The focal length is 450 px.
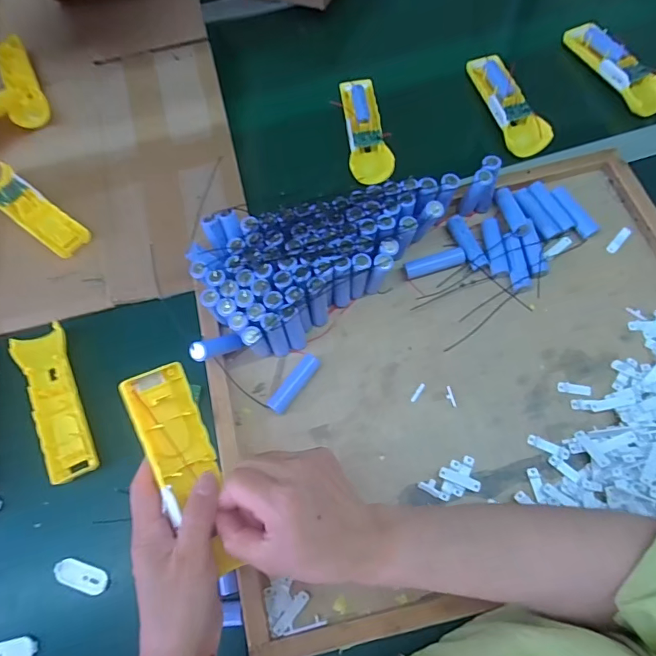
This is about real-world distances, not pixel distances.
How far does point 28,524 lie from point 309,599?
0.891 feet

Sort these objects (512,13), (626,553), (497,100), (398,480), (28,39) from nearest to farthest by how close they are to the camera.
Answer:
(626,553) < (398,480) < (497,100) < (28,39) < (512,13)

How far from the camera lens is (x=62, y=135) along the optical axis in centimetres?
58.4

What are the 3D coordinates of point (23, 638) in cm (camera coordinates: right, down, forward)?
(-26.2, 26.7, 38.5)

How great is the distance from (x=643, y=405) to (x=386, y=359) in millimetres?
235

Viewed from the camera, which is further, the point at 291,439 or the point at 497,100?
the point at 497,100

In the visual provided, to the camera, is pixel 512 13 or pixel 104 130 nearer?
pixel 104 130

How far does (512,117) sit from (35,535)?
684mm

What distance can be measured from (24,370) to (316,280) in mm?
310

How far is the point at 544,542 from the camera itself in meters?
0.273

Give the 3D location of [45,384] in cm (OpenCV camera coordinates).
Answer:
(-28.4, 5.6, 45.0)

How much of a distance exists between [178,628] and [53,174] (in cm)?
53.5

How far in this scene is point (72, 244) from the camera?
510mm

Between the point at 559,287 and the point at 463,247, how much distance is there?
10.5cm

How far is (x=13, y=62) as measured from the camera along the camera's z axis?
2.012 feet

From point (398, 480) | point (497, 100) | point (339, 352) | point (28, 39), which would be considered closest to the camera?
point (398, 480)

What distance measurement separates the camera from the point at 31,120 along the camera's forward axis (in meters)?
0.587

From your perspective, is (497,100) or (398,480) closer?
(398,480)

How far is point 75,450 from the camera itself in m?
0.432

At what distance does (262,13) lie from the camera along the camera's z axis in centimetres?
68.3

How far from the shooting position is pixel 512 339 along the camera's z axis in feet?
1.478

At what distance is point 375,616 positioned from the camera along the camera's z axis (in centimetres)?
36.1

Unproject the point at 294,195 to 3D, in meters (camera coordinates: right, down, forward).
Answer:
(-0.034, -0.133, 0.450)
